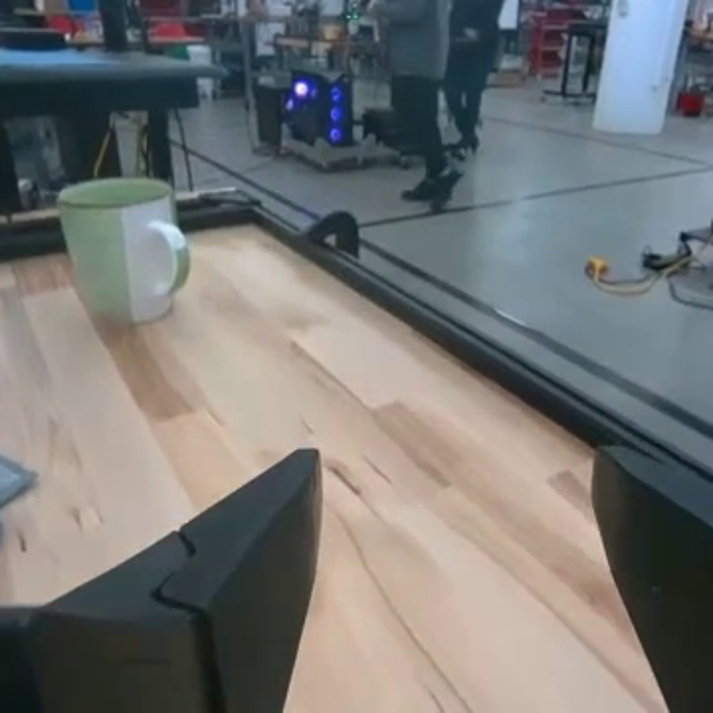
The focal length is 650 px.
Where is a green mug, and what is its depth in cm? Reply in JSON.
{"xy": [123, 236], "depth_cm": 49.1}
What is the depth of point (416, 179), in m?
4.685
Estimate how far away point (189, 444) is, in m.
0.397
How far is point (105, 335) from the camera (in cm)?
52.4
